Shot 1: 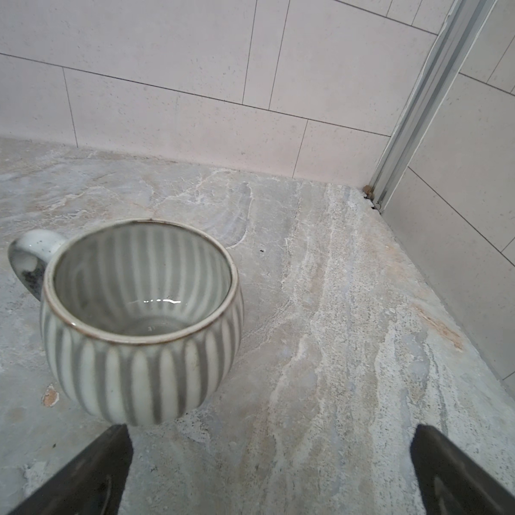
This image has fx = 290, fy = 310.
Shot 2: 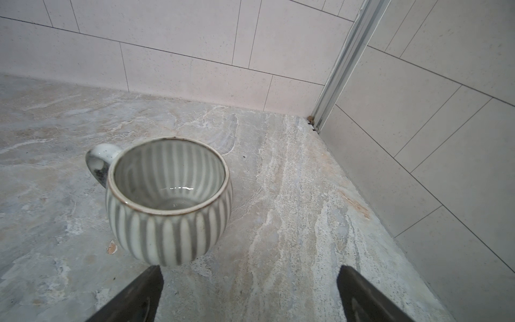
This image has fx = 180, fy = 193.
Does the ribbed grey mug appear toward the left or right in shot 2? Left.
